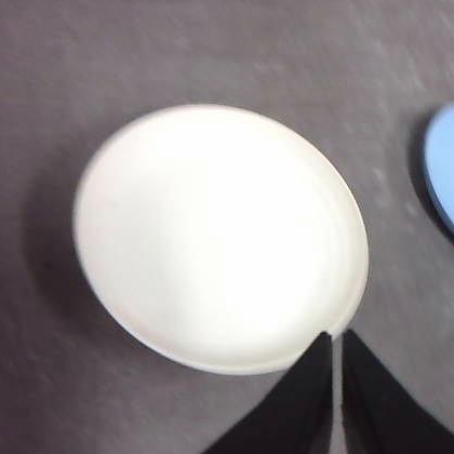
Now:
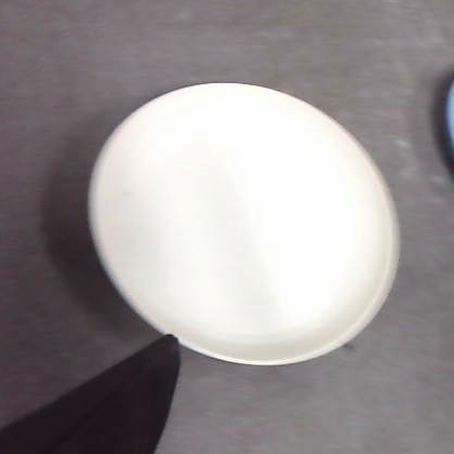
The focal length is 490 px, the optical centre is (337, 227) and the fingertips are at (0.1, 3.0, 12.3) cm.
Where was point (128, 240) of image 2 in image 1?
[108, 248]
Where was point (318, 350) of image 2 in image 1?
[281, 362]
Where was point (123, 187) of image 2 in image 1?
[109, 198]
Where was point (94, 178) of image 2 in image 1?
[80, 188]
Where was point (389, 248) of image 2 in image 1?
[361, 268]
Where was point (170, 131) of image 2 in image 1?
[159, 148]
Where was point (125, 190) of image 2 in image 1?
[110, 201]
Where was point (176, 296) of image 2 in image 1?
[150, 304]
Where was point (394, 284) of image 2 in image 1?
[361, 302]
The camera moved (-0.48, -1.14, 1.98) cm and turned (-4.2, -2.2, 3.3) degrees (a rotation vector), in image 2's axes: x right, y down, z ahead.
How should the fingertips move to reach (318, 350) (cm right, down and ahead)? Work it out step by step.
Match in image 1: (281, 362)
Lens distortion: small
Without the rotation = (281, 362) rotated by (4.2, 2.2, -3.3) degrees = (307, 326)
Disparity in y = 326 - 350 = -24 px
Pixels from centre = 326 - 227 = 99 px
Depth = (focal length · move down - pixels from centre · move ahead) / disparity = (490 · (-1.14) - 99 · 1.98) / (-24) = (-558.6 - 196.02) / (-24) = -754.62 / (-24) = 31.4 cm
Right of the camera = (x - centre x) · depth / focal length = (318 - 337) · 31.4 / 490 = -1.2 cm
Down from the camera = (y - centre y) · depth / focal length = (350 - 227) · 31.4 / 490 = 7.9 cm
From the fingertips = (right, down, depth) - fingertips = (-1.2, 7.9, 31.4) - (0.1, 3.0, 12.3) = (-1.3, 4.9, 19.1) cm
Between the fingers? no
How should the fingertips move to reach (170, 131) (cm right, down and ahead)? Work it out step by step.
Match in image 1: (159, 148)
Lens distortion: small
Without the rotation = (159, 148) rotated by (4.2, 2.2, -3.3) degrees = (172, 122)
Disparity in y = 122 - 131 = -9 px, too small to triangulate
Depth ≈ 34.1 cm
Right of the camera = (x - centre x) · depth / focal length = (170 - 337) · 34.1 / 490 = -11.6 cm
Down from the camera = (y - centre y) · depth / focal length = (131 - 227) · 34.1 / 490 = -6.7 cm
From the fingertips = (right, down, depth) - fingertips = (-11.6, -6.7, 34.1) - (0.1, 3.0, 12.3) = (-11.7, -9.7, 21.8) cm
Between the fingers? no
